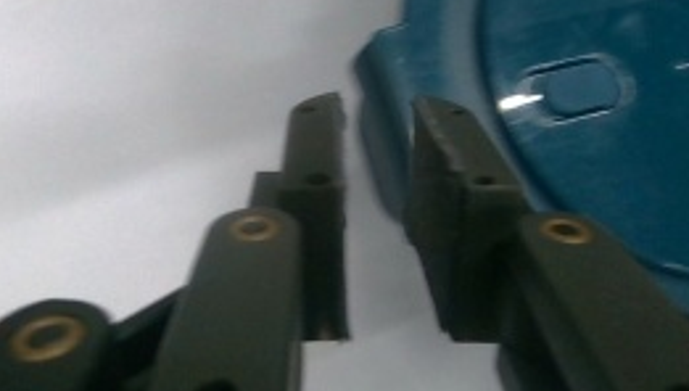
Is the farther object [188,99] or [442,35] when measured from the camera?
[188,99]

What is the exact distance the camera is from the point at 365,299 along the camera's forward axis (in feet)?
0.601

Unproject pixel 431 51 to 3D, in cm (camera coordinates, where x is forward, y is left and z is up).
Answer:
(13.0, -2.0, 3.3)

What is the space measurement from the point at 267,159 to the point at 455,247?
0.112 metres

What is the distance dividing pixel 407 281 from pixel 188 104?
0.092 meters

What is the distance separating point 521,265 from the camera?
76 millimetres

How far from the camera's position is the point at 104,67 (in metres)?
0.184

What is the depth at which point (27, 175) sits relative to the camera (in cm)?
17.0

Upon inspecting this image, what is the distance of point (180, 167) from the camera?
181mm

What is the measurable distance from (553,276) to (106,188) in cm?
14.4

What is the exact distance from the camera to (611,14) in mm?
148

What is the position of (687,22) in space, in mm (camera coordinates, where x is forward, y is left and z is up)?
(152, -93, 47)

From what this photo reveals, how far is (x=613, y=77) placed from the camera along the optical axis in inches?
5.59

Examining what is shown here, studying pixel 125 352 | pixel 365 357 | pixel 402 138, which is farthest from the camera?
pixel 365 357

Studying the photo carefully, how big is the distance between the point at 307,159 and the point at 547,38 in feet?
0.275

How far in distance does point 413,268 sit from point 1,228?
0.125m

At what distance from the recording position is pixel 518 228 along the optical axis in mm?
80

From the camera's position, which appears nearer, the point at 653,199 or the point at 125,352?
the point at 125,352

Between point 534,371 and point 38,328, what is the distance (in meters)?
0.058

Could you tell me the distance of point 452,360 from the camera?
184mm

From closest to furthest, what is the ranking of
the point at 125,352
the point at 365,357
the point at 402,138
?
the point at 125,352
the point at 402,138
the point at 365,357

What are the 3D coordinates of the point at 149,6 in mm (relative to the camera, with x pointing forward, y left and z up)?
(193, 68, 65)
